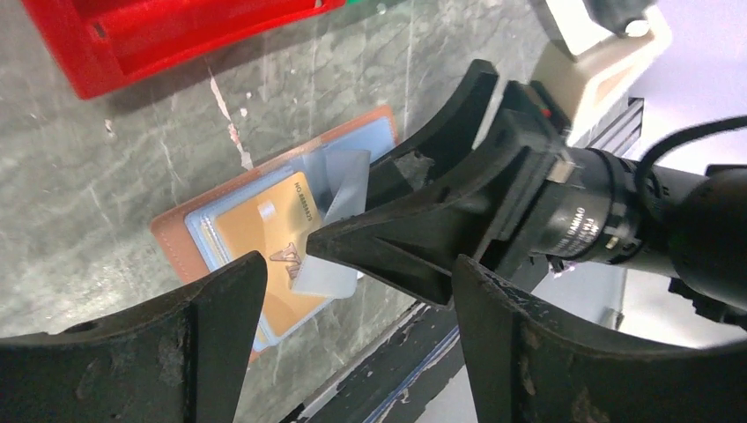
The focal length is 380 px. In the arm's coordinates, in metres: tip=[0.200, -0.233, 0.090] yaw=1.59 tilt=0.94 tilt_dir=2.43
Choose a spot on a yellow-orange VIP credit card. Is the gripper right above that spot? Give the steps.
Yellow-orange VIP credit card: at (268, 225)
Going straight down, the gripper lands at: (268, 220)
Gap right in the picture: about -0.001 m
Gap up in the picture: about -0.003 m
Picture right, in the arm's axes = (cos(yaw), sin(yaw)) = (cos(1.59), sin(1.59)) = (-0.019, 1.000)
Picture up, in the arm's axes = (-sin(yaw), cos(yaw)) = (-1.000, -0.019)
Move = gap right * picture right + gap up * picture up = -0.001 * (-0.019, 1.000) + (-0.003) * (-1.000, -0.019) = (0.003, -0.001) m
Goal = tip + move = (0.200, -0.233) + (0.003, -0.001) = (0.203, -0.234) m
Length of the move = sqrt(0.003^2 + (-0.001)^2) = 0.003 m
Lined up (within 0.02 m)? 0.003 < 0.02, so yes
